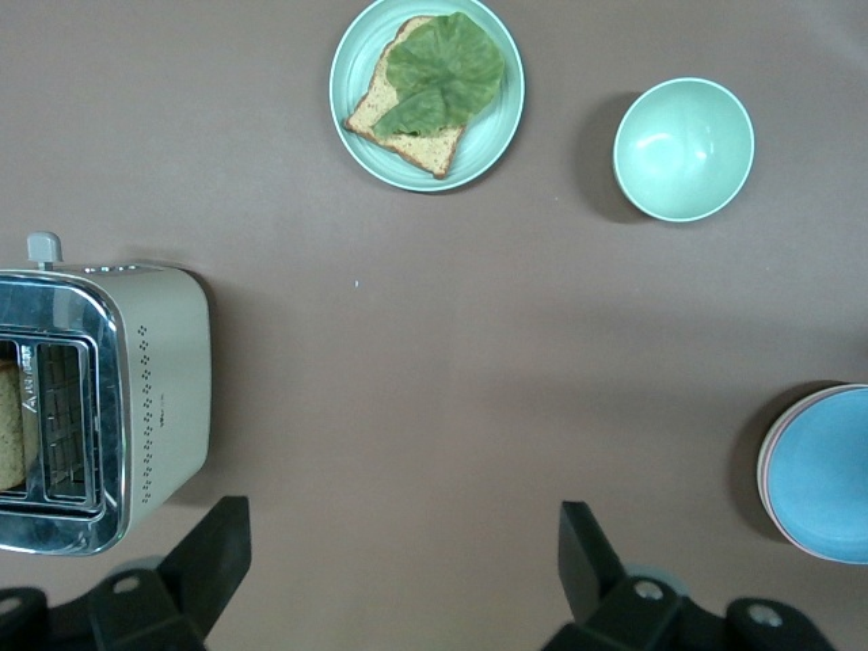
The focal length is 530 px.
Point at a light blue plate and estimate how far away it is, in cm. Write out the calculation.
Location: (490, 134)
Edges: (330, 96), (524, 96)
Span in the image = 524 − 330 = 194 px
Actual span ≈ 19.9 cm
Depth = focal length × actual span ÷ span in the image = 530 × 19.9 ÷ 194 = 54.4 cm
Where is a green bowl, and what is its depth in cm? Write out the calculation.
Location: (682, 156)
Edges: (683, 77), (683, 221)
Span in the image = 221 − 77 = 144 px
Actual span ≈ 13.8 cm
Depth = focal length × actual span ÷ span in the image = 530 × 13.8 ÷ 144 = 50.8 cm
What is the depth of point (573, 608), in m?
0.135
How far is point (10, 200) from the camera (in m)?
0.581
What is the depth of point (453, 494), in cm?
62.3
